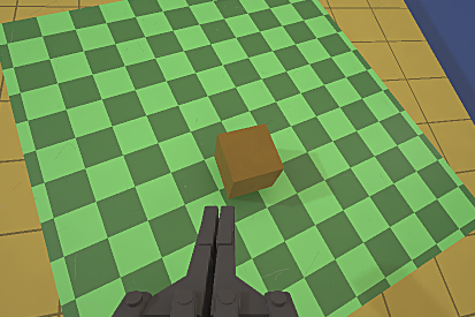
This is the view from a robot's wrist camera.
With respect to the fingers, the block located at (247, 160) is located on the right.
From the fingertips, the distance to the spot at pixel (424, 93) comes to 27.7 cm.
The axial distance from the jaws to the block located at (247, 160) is 7.3 cm.
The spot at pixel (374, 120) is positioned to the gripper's right.
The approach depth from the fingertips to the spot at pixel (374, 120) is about 16.0 cm.
